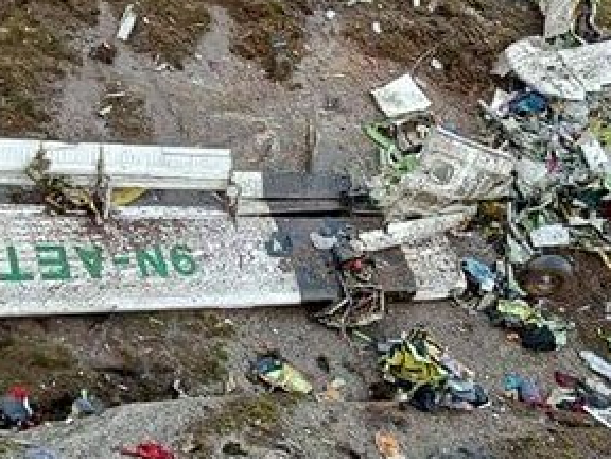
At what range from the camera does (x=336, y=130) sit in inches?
434

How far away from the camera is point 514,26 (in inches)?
503

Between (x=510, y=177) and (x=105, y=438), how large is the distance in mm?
4788

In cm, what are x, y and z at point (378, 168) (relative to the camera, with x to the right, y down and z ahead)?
(67, -56, 1089)

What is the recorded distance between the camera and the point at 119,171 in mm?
9171

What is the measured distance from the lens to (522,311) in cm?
1005

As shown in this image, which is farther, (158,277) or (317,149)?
(317,149)

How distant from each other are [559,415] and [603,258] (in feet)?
7.05

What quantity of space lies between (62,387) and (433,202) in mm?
3730

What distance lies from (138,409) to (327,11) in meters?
5.54

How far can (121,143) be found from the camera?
9.84 metres

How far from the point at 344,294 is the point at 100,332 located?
202cm

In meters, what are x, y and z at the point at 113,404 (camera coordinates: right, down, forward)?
(-1.31, 1.19, 8.14)

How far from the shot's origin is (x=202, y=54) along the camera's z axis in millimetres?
10954

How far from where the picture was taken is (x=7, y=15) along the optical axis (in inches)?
401

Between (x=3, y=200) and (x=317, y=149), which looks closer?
(x=3, y=200)

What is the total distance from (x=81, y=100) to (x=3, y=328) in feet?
8.34

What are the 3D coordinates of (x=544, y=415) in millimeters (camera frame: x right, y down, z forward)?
(1835, 1423, 9168)

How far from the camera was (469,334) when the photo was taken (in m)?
9.80

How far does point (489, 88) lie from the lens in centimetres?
1216
